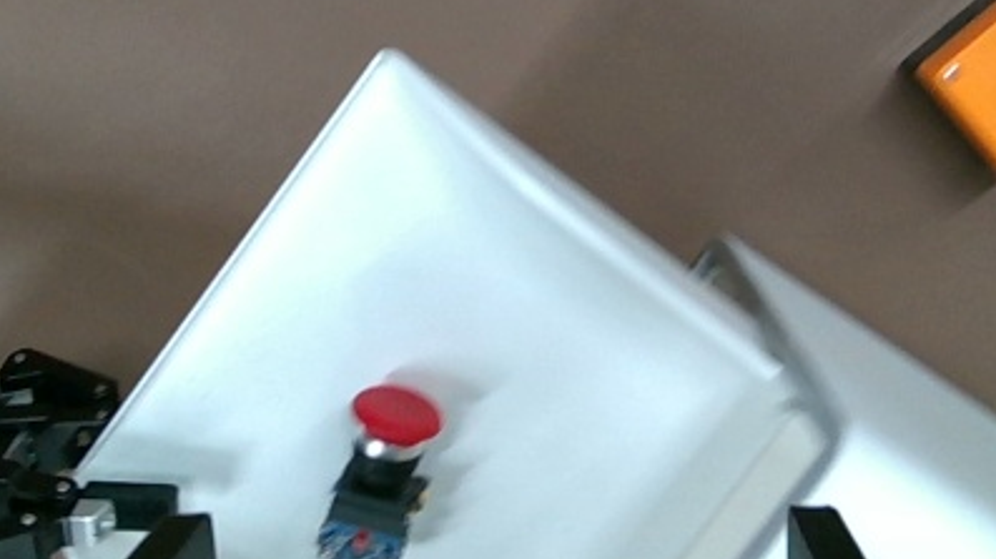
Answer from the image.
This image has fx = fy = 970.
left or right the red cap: left
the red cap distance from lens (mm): 412
